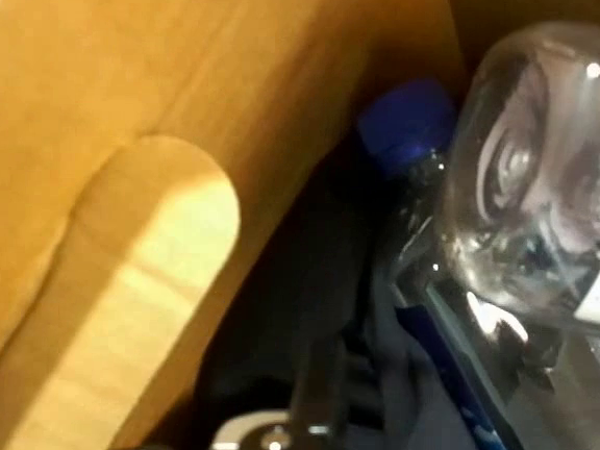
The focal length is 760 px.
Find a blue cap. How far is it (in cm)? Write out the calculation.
Location: (405, 121)
Endpoints: (366, 147), (451, 100)
Apparent size = sqrt((451 - 366)^2 + (147 - 100)^2) = 97 px
Physical size ≈ 2.9 cm
Depth = focal length * physical size / apparent size = 760 * 2.9 / 97 = 22.7 cm
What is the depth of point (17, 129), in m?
0.13
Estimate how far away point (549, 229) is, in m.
0.15
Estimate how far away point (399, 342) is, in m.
0.22
